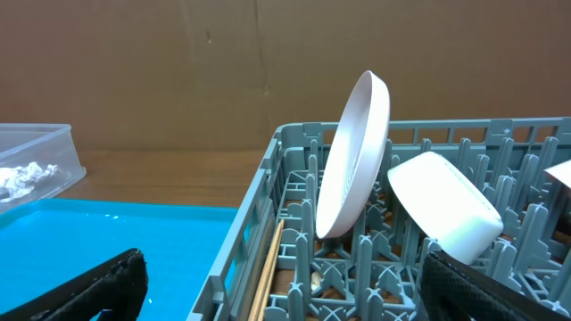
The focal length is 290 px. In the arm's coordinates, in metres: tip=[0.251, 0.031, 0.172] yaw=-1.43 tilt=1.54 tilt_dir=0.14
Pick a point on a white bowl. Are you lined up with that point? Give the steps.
White bowl: at (348, 194)
Where the gripper would land if lowered straight down: below the picture
Error right in the picture ≈ 0.050 m
Error up in the picture ≈ 0.133 m
Picture right, in the arm's axes = (cos(yaw), sin(yaw)) = (cos(-1.43), sin(-1.43)) = (0.140, -0.990)
Picture up, in the arm's axes = (-sin(yaw), cos(yaw)) = (0.990, 0.140)
Move = error right × picture right + error up × picture up = 0.050 × (0.140, -0.990) + 0.133 × (0.990, 0.140) = (0.139, -0.031) m
Goal = tip + move = (0.251, 0.031) + (0.139, -0.031) = (0.390, 0.000) m
Length of the move = √(0.139² + (-0.031)²) = 0.142 m
Lined up (within 0.02 m)? 0.142 ≥ 0.02, so no
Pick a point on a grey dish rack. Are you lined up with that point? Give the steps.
Grey dish rack: at (385, 275)
Where the gripper would land if lowered straight down: below the picture
Error right in the picture ≈ 0.088 m
Error up in the picture ≈ 0.130 m
Picture right, in the arm's axes = (cos(yaw), sin(yaw)) = (cos(-1.43), sin(-1.43)) = (0.140, -0.990)
Picture up, in the arm's axes = (-sin(yaw), cos(yaw)) = (0.990, 0.140)
Move = error right × picture right + error up × picture up = 0.088 × (0.140, -0.990) + 0.130 × (0.990, 0.140) = (0.141, -0.069) m
Goal = tip + move = (0.251, 0.031) + (0.141, -0.069) = (0.392, -0.038) m
Length of the move = √(0.141² + (-0.069)²) = 0.157 m
Lined up (within 0.02 m)? 0.157 ≥ 0.02, so no
